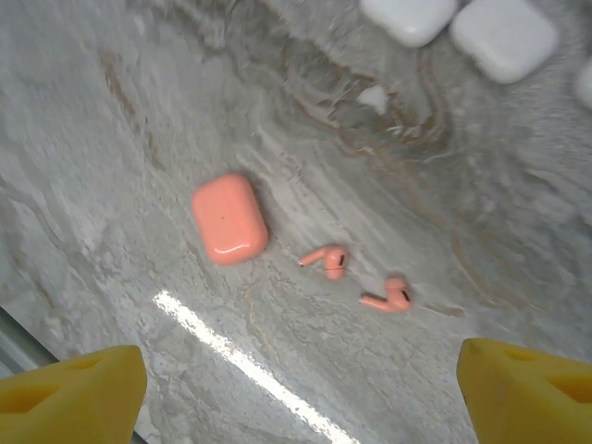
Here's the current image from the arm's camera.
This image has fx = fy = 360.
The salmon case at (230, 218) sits 23.8 cm from the camera.
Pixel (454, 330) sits 22.5 cm from the camera.
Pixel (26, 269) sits 28.7 cm from the camera.
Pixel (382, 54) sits 25.2 cm from the camera.
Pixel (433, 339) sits 22.7 cm from the camera.
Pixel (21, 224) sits 29.2 cm from the camera.
